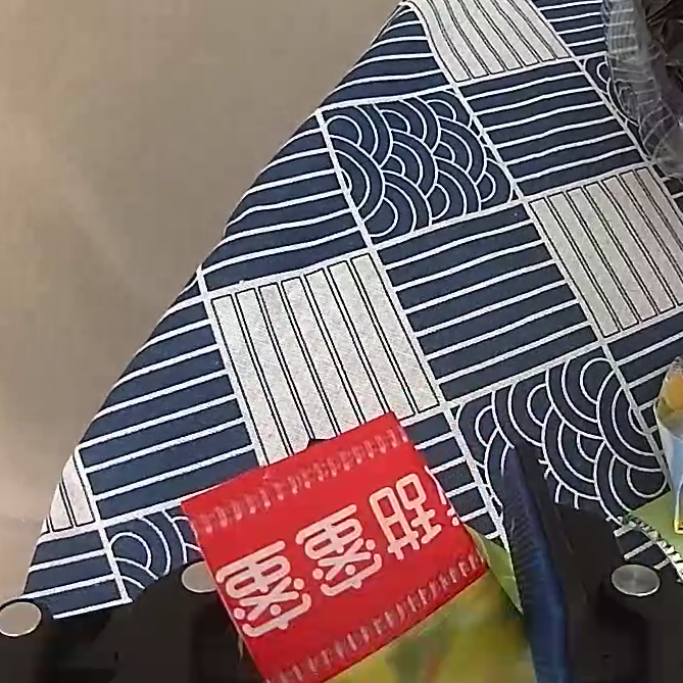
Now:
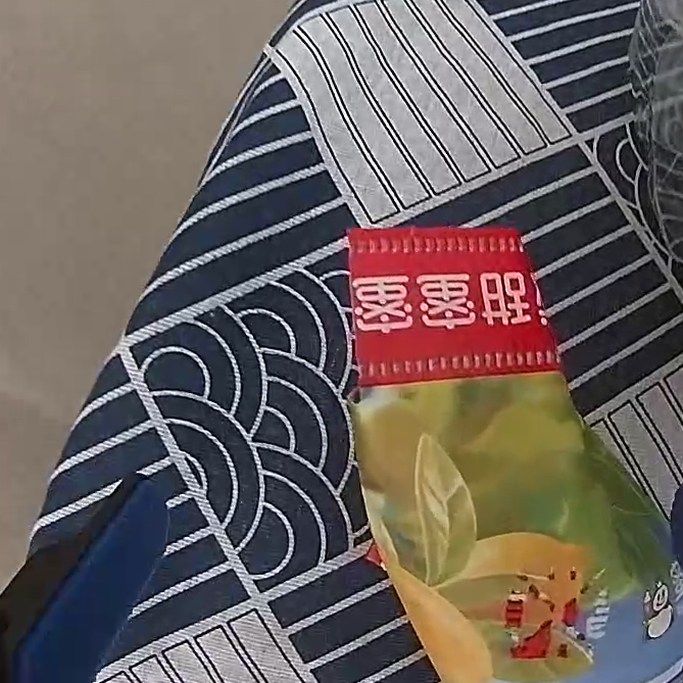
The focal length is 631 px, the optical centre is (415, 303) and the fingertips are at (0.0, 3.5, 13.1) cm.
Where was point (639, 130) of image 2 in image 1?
[609, 53]
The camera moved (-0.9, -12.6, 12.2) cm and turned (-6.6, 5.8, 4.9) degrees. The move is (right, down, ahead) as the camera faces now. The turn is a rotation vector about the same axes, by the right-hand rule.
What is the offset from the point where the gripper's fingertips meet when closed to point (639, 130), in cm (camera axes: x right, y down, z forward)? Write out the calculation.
Same point in image 1: (609, 53)
Lens distortion: too large to triangulate
Depth by eye ≈ 18.4 cm
Right of the camera ≈ 7.0 cm
Down from the camera ≈ -5.5 cm
From the fingertips = (right, down, depth) - fingertips = (7.0, -5.5, 18.4) - (0.0, 3.5, 13.1) = (7.0, -9.0, 5.3) cm
Would the fingertips close on that exact spot? no
